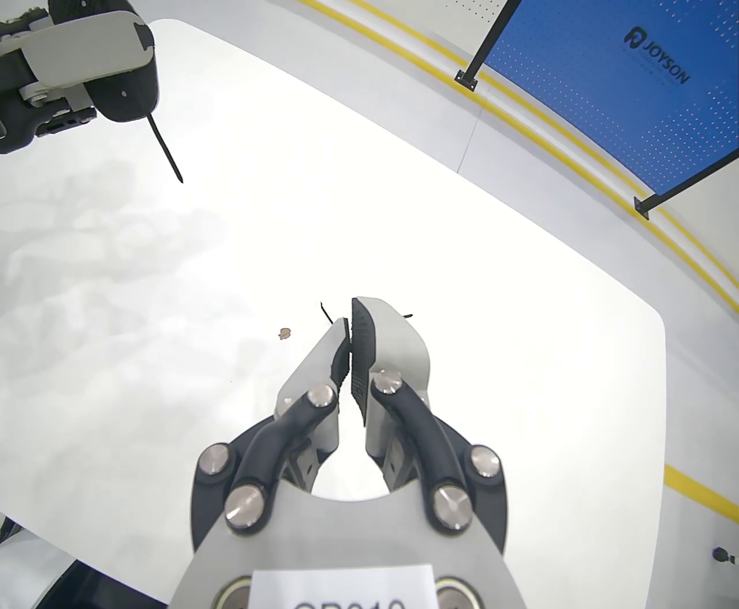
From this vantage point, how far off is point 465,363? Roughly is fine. Depth: 33 centimeters.
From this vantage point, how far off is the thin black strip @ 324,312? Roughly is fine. Depth: 31 centimeters.
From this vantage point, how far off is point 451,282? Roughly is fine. Depth: 37 centimeters.
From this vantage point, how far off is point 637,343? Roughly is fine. Depth: 43 centimeters.
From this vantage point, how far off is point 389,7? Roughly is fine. Depth: 139 centimeters.
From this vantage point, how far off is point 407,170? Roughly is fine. Depth: 41 centimeters.
